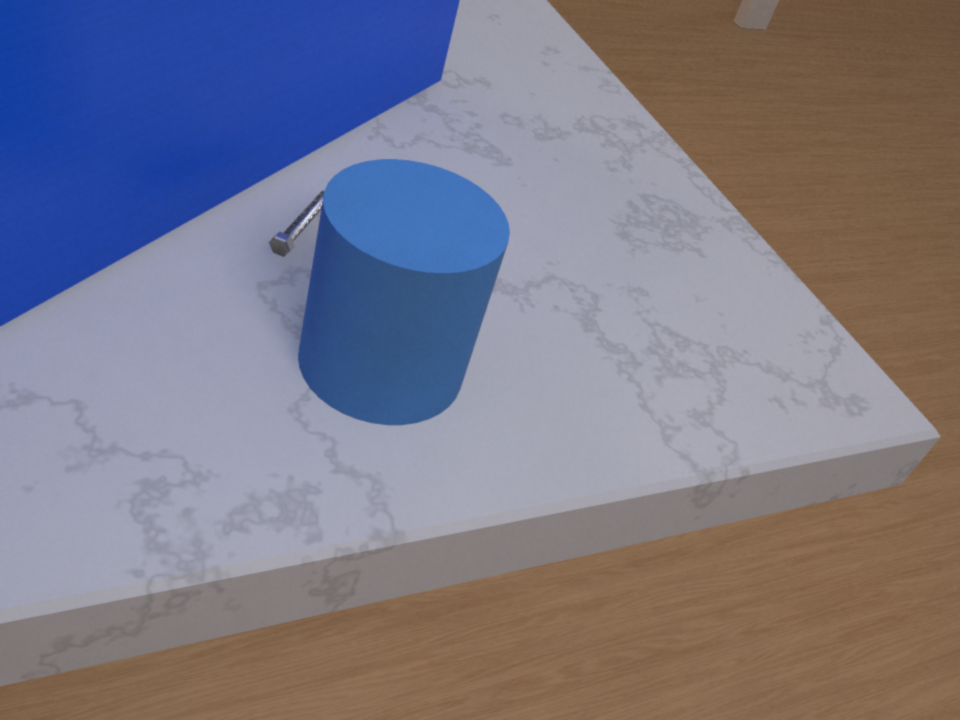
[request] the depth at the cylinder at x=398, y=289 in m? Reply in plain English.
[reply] I'd estimate 0.219 meters.
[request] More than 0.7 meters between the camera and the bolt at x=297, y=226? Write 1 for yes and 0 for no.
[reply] 0
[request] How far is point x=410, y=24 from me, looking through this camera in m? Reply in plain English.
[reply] Its depth is about 0.344 meters.
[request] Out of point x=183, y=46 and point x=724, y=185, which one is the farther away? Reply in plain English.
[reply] Point x=724, y=185, I'd say.
